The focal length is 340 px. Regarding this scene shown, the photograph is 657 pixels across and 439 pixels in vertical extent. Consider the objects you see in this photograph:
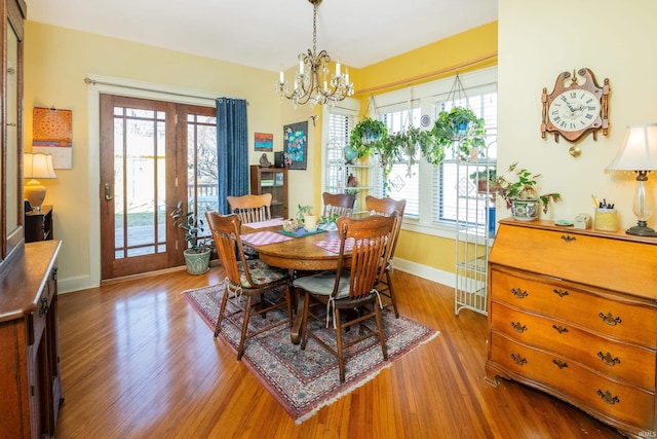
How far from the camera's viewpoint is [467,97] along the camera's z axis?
11.8 ft

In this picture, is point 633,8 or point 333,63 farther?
point 333,63

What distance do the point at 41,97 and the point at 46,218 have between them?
4.15 feet

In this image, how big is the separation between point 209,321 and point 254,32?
292 centimetres

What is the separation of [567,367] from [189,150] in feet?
14.3

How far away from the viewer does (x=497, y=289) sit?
6.83 ft

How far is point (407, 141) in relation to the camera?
392 centimetres

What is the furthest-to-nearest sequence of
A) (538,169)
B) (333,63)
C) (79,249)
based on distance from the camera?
(333,63), (79,249), (538,169)

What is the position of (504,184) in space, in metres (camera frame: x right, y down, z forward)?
(1.27, -0.25, 2.46)

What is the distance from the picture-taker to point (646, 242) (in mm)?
1627

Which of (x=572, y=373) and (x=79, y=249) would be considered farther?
(x=79, y=249)

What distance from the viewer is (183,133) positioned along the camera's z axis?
170 inches

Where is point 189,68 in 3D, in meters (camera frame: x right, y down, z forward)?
(-1.75, -1.90, 4.28)

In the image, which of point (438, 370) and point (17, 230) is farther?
point (438, 370)

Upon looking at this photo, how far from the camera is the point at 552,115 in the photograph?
7.31 feet

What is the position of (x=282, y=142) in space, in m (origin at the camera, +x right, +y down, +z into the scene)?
(-0.69, -1.16, 5.14)

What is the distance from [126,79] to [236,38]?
133 cm

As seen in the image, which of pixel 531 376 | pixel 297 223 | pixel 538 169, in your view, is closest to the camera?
pixel 531 376

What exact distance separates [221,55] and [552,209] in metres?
4.04

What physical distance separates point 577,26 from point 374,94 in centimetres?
269

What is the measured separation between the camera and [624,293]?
1597mm

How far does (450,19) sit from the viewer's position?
324 centimetres

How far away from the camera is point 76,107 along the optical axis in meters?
3.60
